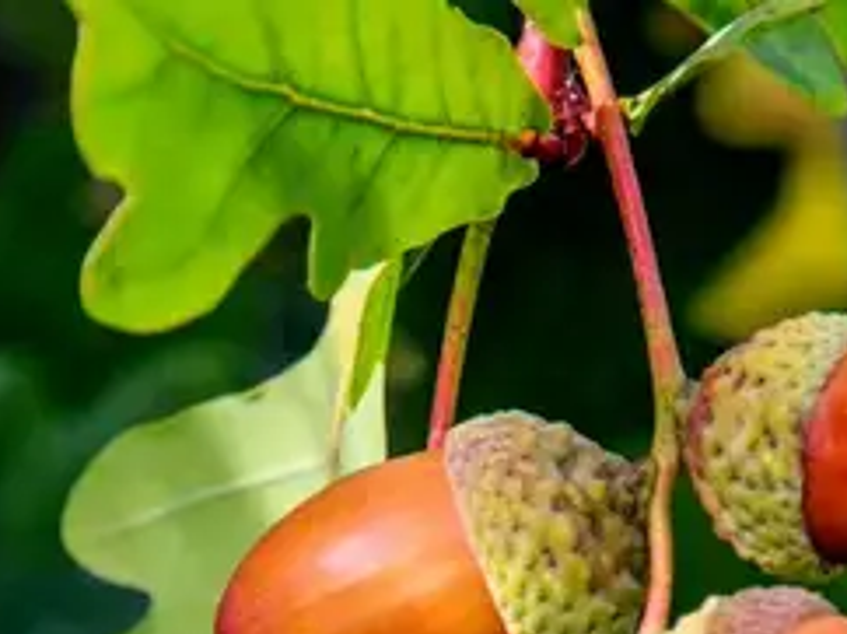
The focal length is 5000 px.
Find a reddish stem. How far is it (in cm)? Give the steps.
Location: (649, 327)
Edges: (579, 12), (663, 628)
Apparent span = √((663 - 579)² + (628 - 12)²) = 622 px
True span ≈ 3.9 cm
Depth = focal length × true span / apparent span = 5000 × 3.9 / 622 = 31.4 cm
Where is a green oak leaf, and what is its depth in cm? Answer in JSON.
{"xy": [190, 548], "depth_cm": 36.5}
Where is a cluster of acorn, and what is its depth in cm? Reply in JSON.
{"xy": [561, 614], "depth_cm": 31.5}
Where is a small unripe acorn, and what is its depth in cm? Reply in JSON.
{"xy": [439, 586], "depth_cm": 31.2}
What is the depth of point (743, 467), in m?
0.314
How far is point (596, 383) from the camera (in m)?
0.486
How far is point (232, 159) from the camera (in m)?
0.304
